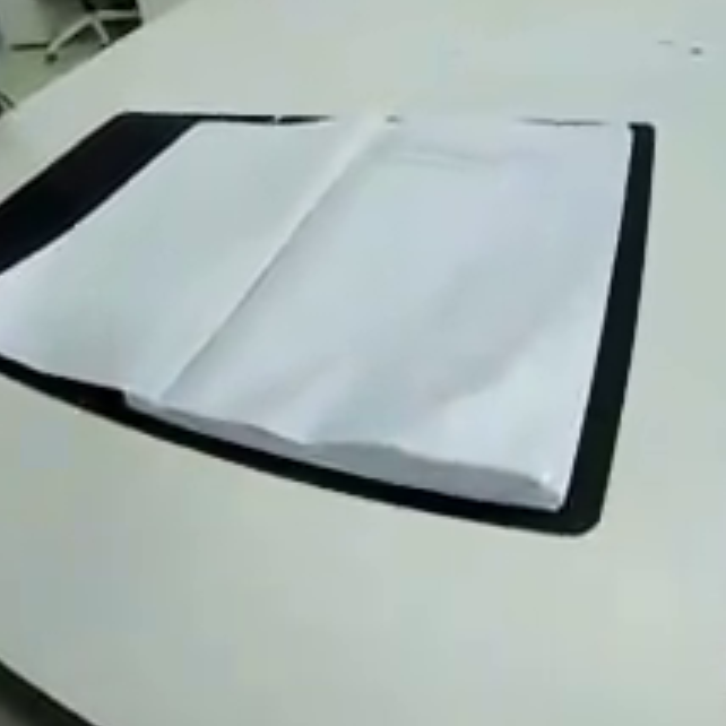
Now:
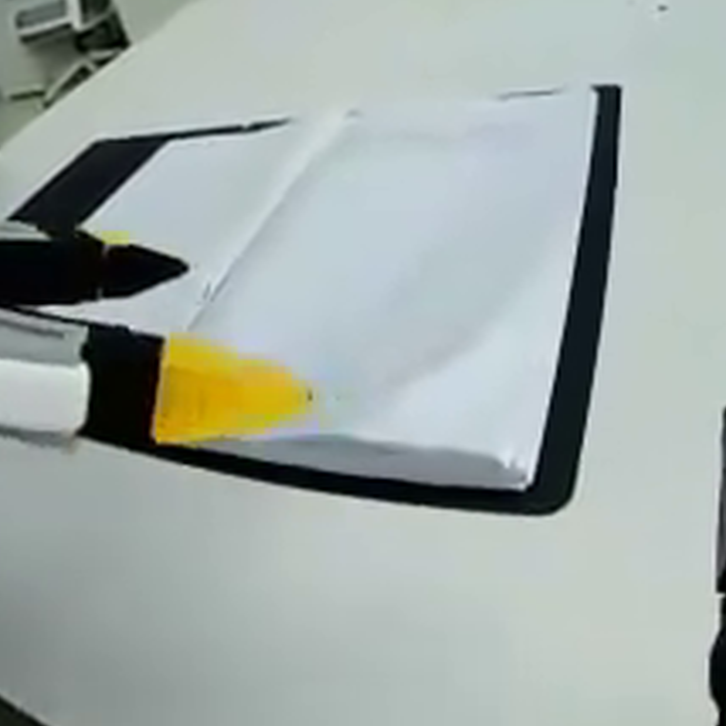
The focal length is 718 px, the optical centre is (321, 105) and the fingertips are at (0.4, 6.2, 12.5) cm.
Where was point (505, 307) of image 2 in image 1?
[540, 334]
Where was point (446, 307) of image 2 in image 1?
[484, 327]
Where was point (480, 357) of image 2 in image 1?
[516, 381]
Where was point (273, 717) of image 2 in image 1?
[303, 710]
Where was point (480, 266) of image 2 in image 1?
[517, 289]
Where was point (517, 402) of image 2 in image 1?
[551, 426]
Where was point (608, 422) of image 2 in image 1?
[637, 455]
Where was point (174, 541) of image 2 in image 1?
[203, 533]
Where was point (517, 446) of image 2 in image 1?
[551, 468]
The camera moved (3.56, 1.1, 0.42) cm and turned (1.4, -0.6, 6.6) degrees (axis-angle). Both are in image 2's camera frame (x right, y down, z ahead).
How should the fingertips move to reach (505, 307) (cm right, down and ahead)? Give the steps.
In image 1: (540, 334)
Lens distortion: too large to triangulate
Depth by eye ≈ 29.5 cm
Right of the camera ≈ 7.9 cm
Down from the camera ≈ 8.8 cm
Offset = (right, down, depth) - fingertips = (7.9, 8.8, 29.5) - (0.4, 6.2, 12.5) = (7.5, 2.6, 17.0) cm
Would the fingertips close on that exact spot? no
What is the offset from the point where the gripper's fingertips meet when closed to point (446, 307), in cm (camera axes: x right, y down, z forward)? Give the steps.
In image 1: (484, 327)
Lens distortion: too large to triangulate
Depth by eye ≈ 31.0 cm
Right of the camera ≈ 5.6 cm
Down from the camera ≈ 9.0 cm
Offset = (right, down, depth) - fingertips = (5.6, 9.0, 31.0) - (0.4, 6.2, 12.5) = (5.2, 2.8, 18.5) cm
Would the fingertips close on that exact spot? no
